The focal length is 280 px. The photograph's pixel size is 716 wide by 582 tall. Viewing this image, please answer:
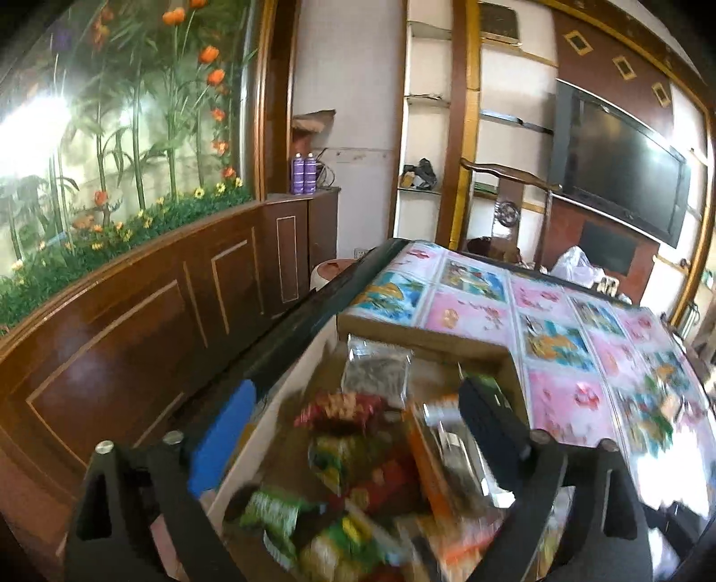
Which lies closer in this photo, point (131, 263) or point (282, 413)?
point (282, 413)

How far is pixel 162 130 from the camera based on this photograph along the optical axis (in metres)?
0.64

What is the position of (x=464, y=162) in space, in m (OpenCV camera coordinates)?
(0.439, -0.564, 0.956)

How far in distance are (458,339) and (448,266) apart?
0.29 meters

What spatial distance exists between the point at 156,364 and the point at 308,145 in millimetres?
1404

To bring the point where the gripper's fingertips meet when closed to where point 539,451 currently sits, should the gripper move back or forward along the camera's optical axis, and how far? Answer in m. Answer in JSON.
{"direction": "back", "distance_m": 0.072}

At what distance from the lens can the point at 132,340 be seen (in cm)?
65.0

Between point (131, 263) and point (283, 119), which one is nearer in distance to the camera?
point (131, 263)

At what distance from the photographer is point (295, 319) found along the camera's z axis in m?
0.36

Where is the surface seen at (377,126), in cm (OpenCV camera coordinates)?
(12.5, -104.2, 139.3)

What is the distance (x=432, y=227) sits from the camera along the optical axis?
59.98 inches

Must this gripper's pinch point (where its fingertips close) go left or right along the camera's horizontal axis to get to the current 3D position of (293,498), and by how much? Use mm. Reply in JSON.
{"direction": "left", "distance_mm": 41}

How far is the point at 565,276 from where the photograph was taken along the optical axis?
1156 millimetres

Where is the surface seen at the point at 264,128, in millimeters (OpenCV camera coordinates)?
(-428, -803, 1045)

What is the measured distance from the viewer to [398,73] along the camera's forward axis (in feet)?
3.50

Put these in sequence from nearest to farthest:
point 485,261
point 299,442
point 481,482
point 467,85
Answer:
point 481,482 < point 299,442 < point 485,261 < point 467,85

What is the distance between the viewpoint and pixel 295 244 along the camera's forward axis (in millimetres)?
1415

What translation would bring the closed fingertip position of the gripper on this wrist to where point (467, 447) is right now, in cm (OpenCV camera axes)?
(6.8, 5.3, 1.0)

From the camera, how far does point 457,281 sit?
0.49m

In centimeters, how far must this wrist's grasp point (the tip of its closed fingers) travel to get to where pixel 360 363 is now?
12.9

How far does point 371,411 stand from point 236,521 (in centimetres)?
13.1

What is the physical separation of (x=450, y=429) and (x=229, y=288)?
1148mm

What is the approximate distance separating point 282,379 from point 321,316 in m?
0.12

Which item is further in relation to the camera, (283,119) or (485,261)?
(283,119)

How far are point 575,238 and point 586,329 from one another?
1.34 m

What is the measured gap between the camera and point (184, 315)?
0.88m

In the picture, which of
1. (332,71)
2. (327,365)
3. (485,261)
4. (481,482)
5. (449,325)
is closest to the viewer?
(481,482)
